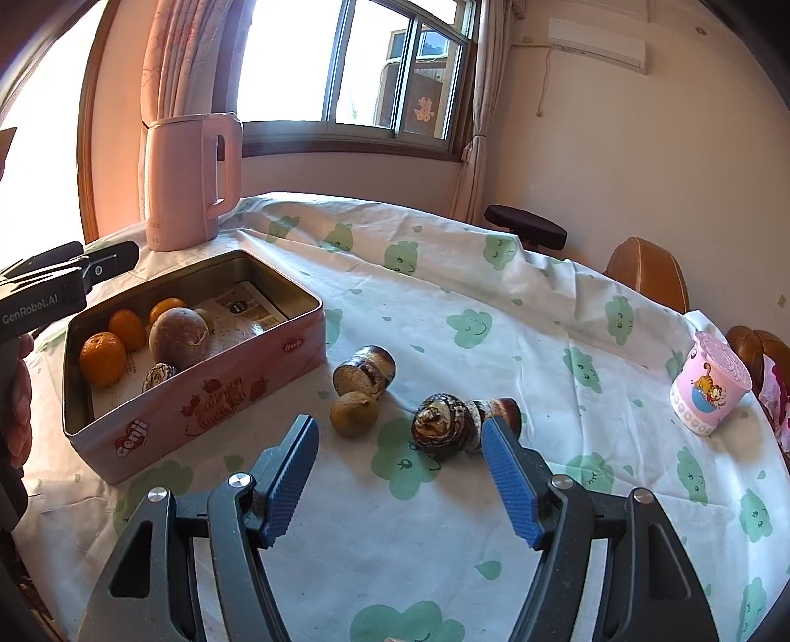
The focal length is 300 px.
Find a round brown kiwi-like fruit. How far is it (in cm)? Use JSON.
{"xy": [355, 413], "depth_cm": 16.6}
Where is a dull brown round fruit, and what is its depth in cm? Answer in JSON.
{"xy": [179, 340], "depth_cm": 16.5}
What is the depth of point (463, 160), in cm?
195.7
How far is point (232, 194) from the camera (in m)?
0.363
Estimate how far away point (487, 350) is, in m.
0.264
